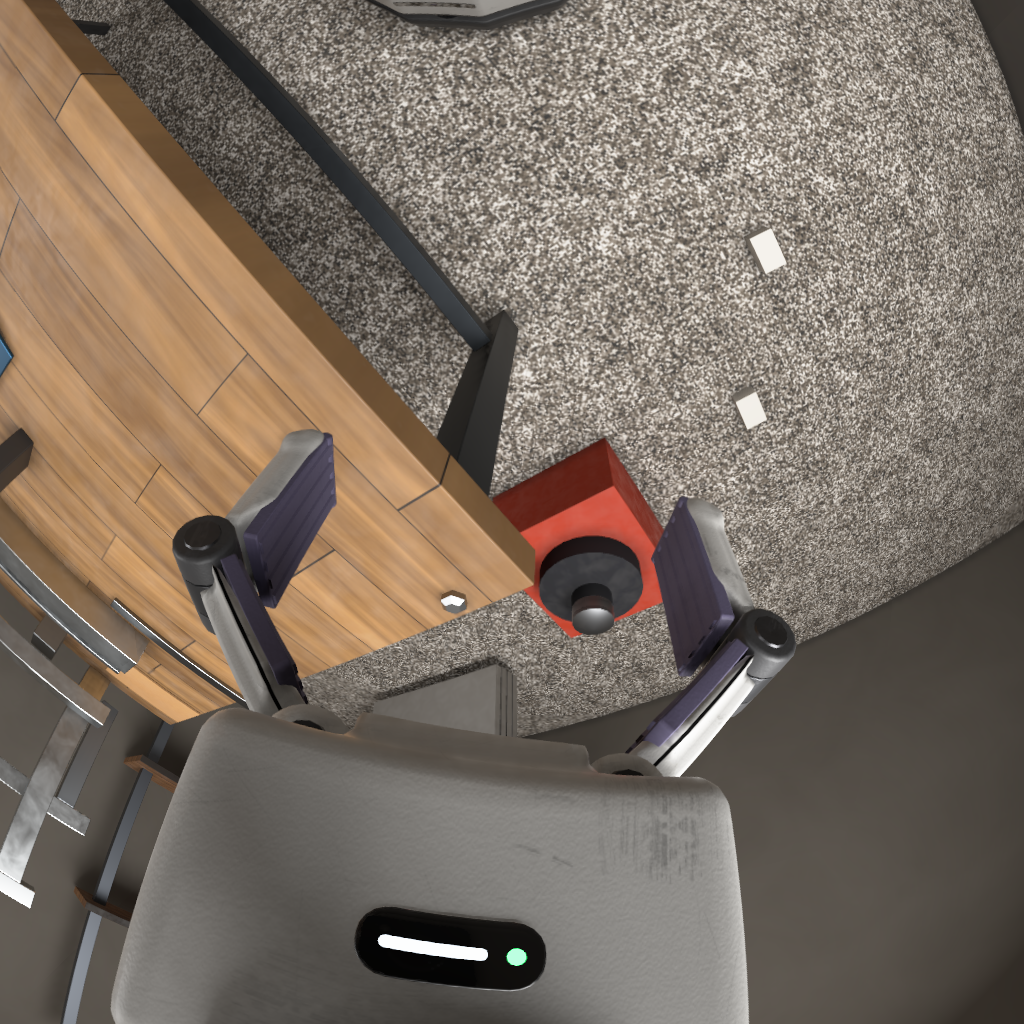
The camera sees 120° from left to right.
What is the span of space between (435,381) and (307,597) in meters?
0.784

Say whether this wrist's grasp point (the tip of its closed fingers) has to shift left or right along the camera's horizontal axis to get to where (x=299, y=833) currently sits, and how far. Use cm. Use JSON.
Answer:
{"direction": "left", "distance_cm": 2.0}

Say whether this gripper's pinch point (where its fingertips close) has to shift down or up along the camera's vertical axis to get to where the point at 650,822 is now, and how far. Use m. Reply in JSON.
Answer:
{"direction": "down", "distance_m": 0.041}

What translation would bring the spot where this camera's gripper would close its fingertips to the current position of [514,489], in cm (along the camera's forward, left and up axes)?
(119.6, -1.0, 5.7)

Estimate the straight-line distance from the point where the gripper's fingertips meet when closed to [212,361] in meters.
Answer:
0.335

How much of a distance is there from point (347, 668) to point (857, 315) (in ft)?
7.410

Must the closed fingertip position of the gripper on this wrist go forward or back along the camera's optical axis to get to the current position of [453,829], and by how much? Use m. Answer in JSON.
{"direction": "back", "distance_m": 0.091}

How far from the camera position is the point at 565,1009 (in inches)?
1.19

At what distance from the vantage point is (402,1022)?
0.027 metres

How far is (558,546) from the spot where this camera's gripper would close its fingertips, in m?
1.048

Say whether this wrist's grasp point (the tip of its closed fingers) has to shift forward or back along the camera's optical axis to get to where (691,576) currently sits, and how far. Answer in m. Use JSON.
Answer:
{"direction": "back", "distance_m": 0.021}

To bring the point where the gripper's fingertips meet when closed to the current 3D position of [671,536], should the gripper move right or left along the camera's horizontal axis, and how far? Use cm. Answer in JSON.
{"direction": "right", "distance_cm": 4.7}

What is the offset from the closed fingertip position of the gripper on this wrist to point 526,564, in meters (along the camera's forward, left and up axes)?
(0.334, -0.017, -0.055)

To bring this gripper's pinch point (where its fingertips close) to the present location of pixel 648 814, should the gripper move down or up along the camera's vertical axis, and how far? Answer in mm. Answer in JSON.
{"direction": "down", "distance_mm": 41}

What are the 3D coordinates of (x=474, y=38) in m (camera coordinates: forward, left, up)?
(0.658, 0.076, 0.959)

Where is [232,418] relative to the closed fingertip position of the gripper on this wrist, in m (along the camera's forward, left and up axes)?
(0.232, 0.237, 0.076)

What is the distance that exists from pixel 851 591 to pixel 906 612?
0.300 meters

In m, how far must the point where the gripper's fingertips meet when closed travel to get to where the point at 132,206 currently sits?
0.393

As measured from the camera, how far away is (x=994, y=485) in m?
1.181

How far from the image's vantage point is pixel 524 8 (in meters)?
0.549
